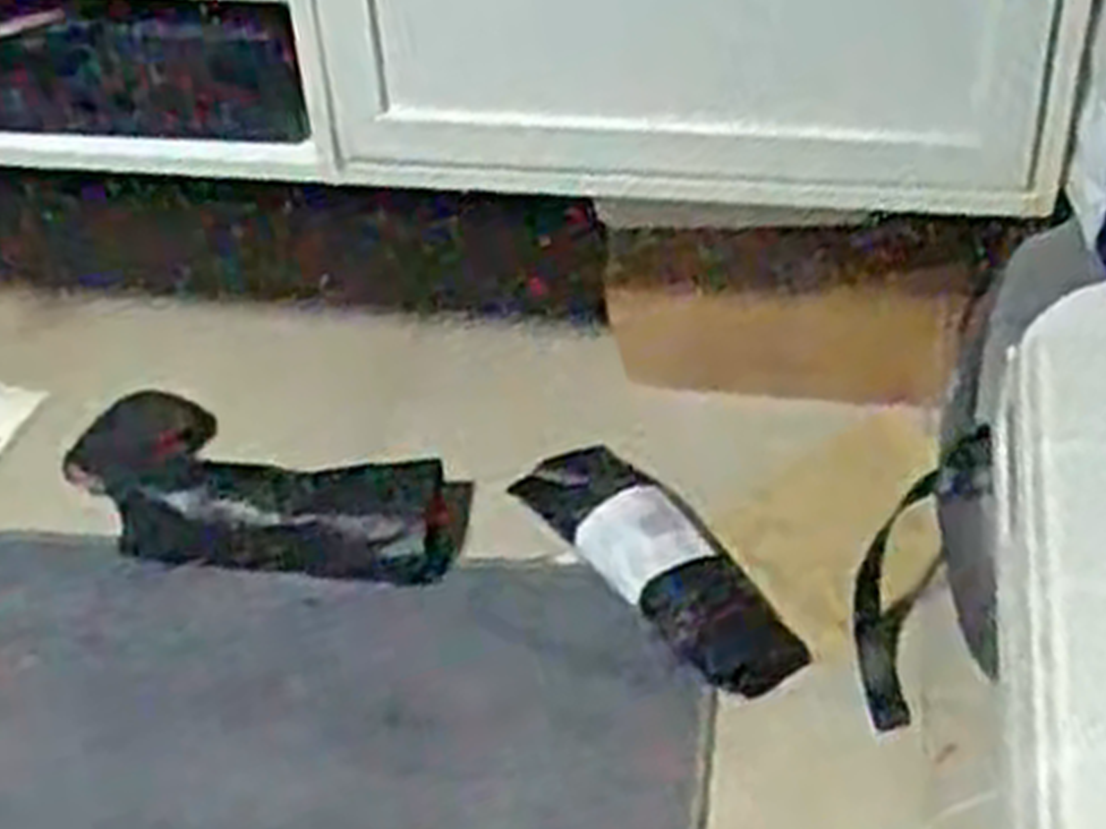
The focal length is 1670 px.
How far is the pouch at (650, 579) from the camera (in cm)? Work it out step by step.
Endpoints: (550, 456), (784, 684)
True size ≈ 27.2 cm
Size in pixels = √((784 − 550)² + (684 − 456)²) = 327 px
Distance = focal length × true size / size in pixels = 1670 × 27.2 / 327 = 138.9 cm
